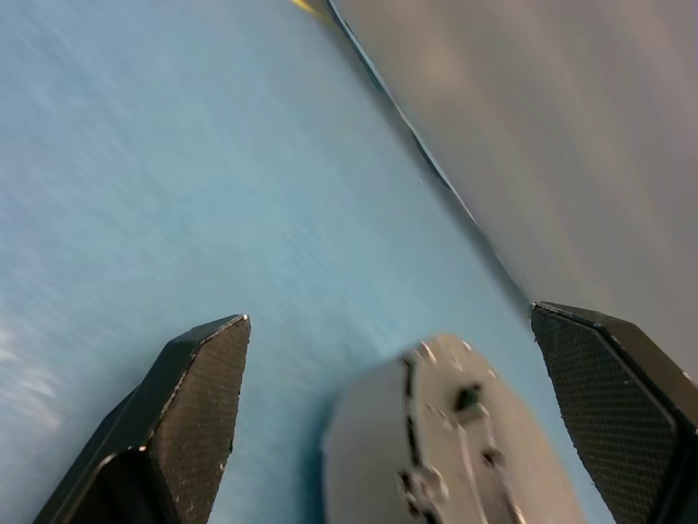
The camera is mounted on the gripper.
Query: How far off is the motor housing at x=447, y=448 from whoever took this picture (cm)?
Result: Close to 11.1cm.
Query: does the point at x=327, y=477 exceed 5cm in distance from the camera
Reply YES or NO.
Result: YES.
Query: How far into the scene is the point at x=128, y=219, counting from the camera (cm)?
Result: That's 12.4cm.
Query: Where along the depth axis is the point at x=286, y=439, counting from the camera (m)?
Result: Somewhere near 0.130m.
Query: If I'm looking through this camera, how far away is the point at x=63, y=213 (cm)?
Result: I'd say 10.9cm.
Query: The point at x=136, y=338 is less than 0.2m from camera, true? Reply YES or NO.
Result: YES.
